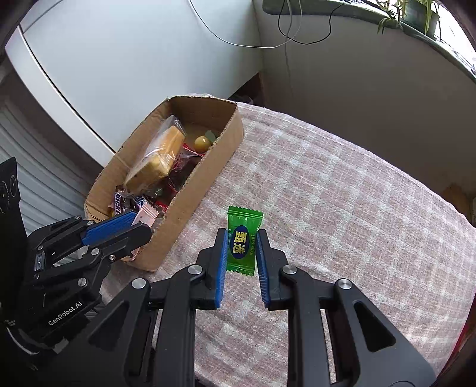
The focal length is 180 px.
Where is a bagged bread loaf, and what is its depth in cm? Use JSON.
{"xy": [154, 165], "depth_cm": 20.8}
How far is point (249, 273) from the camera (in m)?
0.12
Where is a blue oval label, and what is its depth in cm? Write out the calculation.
Position in the image: (240, 235)
Endpoints: (239, 225), (239, 259)
Size in pixels = 259 - 225 = 34 px
True size ~ 2.3 cm
Distance = focal length * true size / size in pixels = 180 * 2.3 / 34 = 12.2 cm
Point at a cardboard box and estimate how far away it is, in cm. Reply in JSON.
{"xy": [200, 114], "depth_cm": 30.6}
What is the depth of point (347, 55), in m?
0.37
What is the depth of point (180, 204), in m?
0.20
